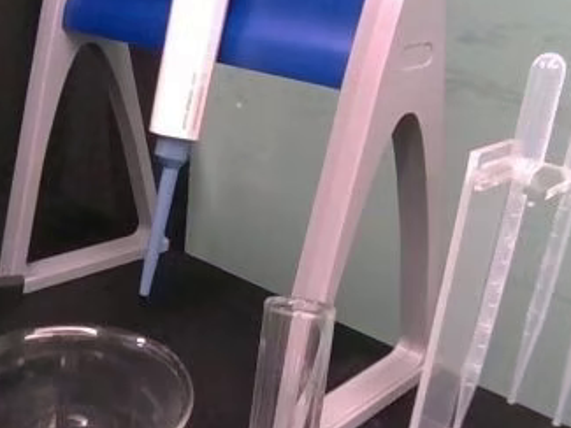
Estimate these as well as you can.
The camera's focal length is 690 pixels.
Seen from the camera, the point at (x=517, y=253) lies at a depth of 78.1 cm.
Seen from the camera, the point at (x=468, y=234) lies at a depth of 34.1 cm.
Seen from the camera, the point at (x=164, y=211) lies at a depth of 41.6 cm.
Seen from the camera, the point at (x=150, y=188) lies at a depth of 62.8 cm.
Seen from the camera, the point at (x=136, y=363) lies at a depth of 27.8 cm.
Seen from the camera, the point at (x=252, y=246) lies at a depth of 104.9 cm.
